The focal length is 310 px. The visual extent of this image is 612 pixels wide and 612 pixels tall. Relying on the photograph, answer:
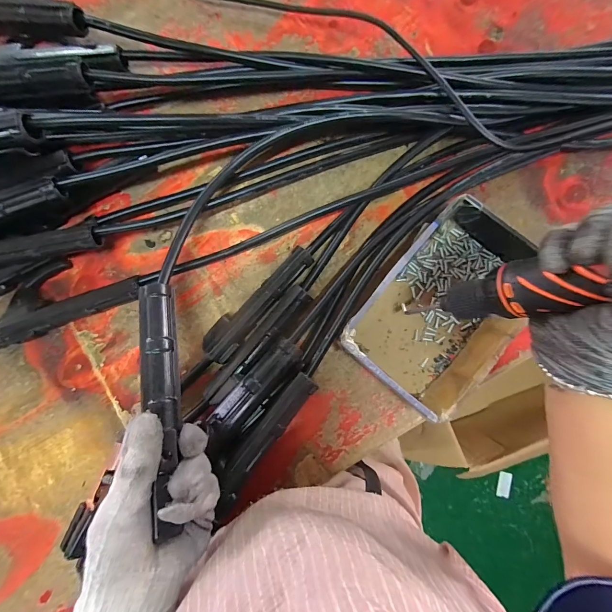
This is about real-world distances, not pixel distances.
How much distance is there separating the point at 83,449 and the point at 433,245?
46.8 cm

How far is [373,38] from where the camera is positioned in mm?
377

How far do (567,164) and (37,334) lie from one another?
0.65 meters

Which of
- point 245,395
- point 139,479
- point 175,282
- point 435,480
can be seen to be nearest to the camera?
point 139,479

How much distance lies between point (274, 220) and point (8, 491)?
429 millimetres

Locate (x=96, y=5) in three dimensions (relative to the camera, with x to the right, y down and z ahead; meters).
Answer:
(-0.267, -0.383, 0.365)

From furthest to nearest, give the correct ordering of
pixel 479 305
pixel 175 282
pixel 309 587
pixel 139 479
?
pixel 175 282, pixel 479 305, pixel 139 479, pixel 309 587

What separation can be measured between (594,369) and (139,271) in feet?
1.35

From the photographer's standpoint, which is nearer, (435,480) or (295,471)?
(295,471)

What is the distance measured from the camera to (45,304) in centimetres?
34.0

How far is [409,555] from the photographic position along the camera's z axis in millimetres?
255

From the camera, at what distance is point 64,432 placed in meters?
0.35

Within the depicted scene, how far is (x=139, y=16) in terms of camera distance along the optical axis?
36.7 centimetres

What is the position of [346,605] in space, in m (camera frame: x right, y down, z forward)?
(0.019, 0.142, 0.158)

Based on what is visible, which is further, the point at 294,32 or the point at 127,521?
the point at 294,32

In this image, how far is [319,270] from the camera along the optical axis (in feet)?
1.16

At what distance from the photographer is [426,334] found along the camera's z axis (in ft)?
1.19

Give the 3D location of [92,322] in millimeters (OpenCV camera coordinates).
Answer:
(-253, 18, 359)

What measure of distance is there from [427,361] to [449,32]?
407mm

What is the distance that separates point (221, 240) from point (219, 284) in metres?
0.05

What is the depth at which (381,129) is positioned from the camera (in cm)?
36.7

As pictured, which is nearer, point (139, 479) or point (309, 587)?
point (309, 587)

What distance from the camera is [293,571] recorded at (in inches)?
7.54
